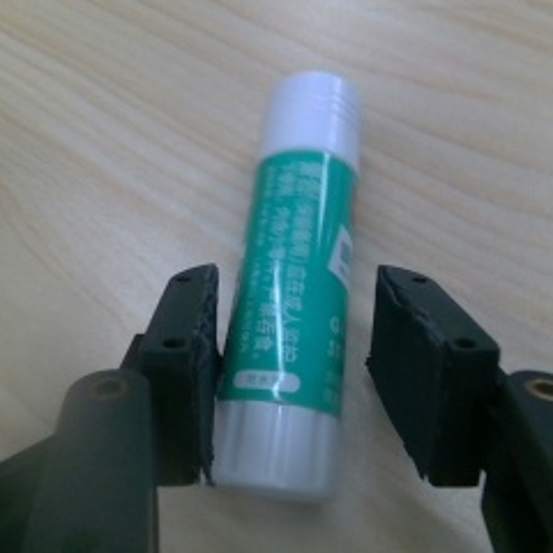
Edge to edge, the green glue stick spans 2.0 cm.
